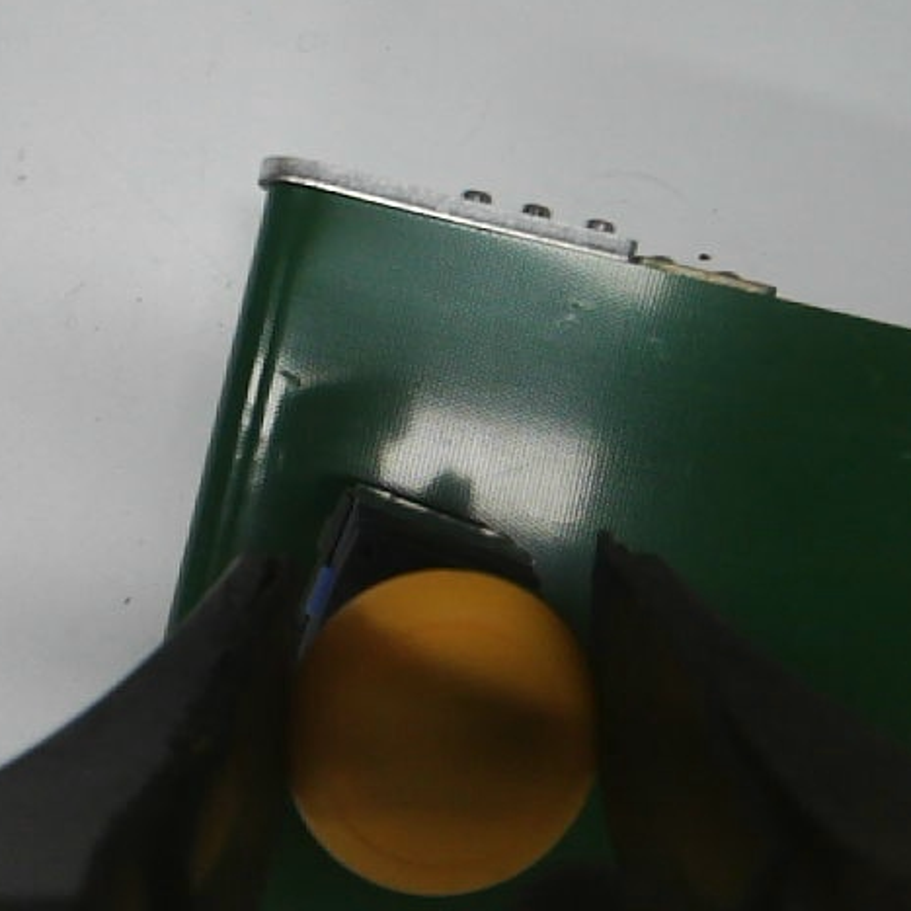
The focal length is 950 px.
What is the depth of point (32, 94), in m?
0.261
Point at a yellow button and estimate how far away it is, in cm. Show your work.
Pixel: (445, 697)
Edges: (291, 732), (594, 732)
Size in pixels = 594 − 291 = 303 px
Real size ≈ 3.7 cm
Depth = focal length × real size / size in pixels = 950 × 3.7 / 303 = 11.6 cm
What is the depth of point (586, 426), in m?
0.204
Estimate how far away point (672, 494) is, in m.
0.205
